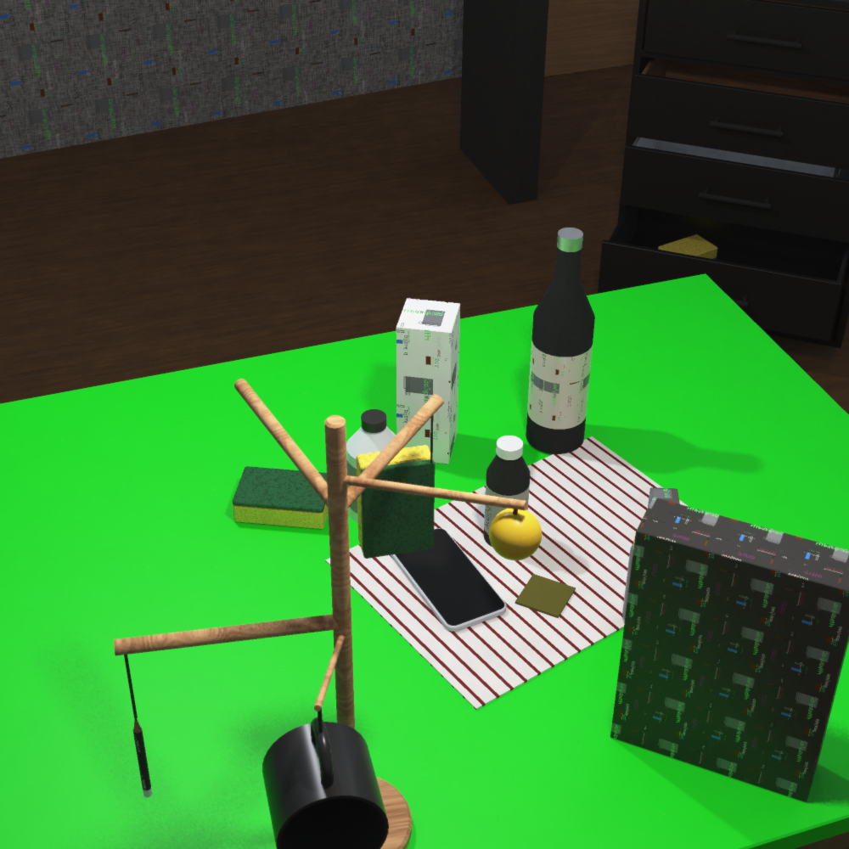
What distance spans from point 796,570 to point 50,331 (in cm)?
235.0

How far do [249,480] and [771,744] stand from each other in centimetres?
70.6

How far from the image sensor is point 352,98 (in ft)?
14.203

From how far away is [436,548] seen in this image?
5.540ft

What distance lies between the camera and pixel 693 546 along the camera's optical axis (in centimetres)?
128.9

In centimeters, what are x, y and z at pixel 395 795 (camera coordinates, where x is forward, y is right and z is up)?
(139.1, -2.8, -35.9)

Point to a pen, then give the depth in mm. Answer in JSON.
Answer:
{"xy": [142, 759], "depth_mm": 1250}

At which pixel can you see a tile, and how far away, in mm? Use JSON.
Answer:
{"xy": [545, 595], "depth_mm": 1632}

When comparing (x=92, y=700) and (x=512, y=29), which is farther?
(x=512, y=29)

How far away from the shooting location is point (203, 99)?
4146mm

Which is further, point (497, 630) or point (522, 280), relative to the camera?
point (522, 280)

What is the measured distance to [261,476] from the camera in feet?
5.778

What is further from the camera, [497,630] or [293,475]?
[293,475]

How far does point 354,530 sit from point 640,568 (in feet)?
1.618

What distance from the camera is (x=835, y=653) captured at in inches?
50.64

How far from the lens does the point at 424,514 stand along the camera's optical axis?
125.2cm

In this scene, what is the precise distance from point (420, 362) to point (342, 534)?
0.630 meters

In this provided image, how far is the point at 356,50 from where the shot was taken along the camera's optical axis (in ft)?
14.006

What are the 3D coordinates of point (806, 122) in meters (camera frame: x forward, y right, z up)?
(2.872, 0.764, 0.604)
